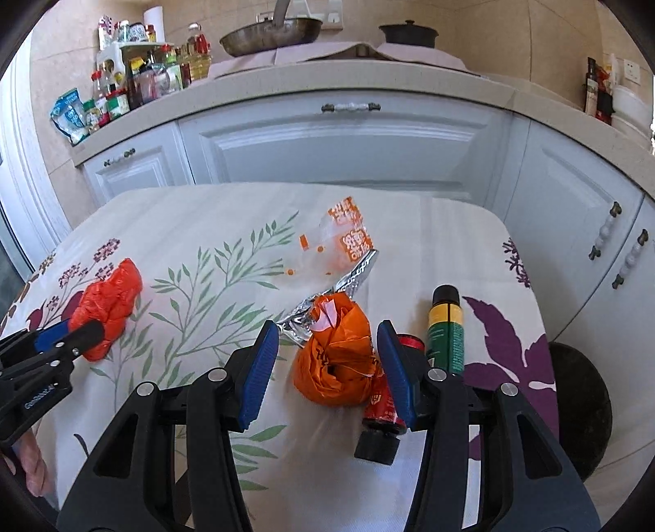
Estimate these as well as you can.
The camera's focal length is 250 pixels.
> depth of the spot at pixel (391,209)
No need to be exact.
11 inches
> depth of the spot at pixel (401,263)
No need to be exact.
8 inches
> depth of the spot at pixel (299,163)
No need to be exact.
21 inches
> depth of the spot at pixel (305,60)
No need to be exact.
16 inches
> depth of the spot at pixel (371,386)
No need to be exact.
5 inches
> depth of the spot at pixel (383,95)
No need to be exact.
17 inches
